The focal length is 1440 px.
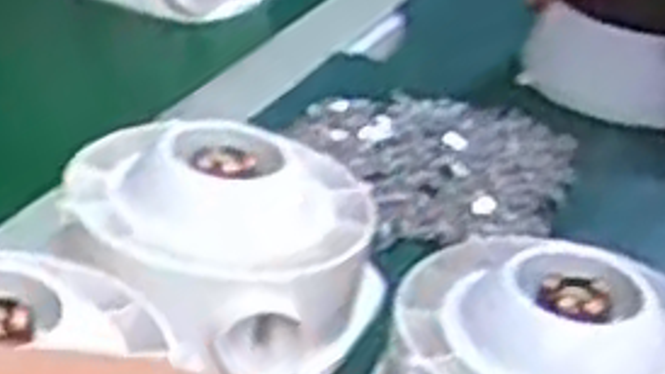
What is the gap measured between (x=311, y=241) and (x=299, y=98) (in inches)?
8.33

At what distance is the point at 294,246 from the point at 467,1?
34.4 cm

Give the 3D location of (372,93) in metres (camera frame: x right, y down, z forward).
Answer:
(0.022, -0.051, 0.793)

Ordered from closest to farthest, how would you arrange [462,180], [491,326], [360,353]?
1. [491,326]
2. [360,353]
3. [462,180]

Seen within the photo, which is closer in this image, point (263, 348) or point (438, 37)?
point (263, 348)

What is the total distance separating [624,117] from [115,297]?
38.1 cm

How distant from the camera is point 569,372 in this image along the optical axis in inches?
20.48

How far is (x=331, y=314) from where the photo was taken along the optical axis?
0.578 meters

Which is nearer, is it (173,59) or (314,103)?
(314,103)

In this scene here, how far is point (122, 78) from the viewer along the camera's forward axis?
98.8 centimetres

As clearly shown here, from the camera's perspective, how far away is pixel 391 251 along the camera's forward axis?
26.31 inches

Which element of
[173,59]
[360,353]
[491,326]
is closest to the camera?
[491,326]

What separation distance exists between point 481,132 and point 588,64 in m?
0.097

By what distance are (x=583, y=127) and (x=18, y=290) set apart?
0.429m

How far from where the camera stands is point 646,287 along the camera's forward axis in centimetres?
55.3

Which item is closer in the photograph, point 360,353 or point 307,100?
point 360,353

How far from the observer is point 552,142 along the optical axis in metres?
0.762

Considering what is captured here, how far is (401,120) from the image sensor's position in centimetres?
76.7

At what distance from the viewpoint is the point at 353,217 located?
0.605m

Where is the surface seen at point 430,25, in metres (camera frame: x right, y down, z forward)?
(0.059, -0.097, 0.878)

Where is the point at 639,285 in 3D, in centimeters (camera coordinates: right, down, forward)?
(11.6, 3.7, 55.4)

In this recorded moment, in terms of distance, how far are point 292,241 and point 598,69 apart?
0.303 meters

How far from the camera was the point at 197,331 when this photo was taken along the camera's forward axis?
21.60 inches
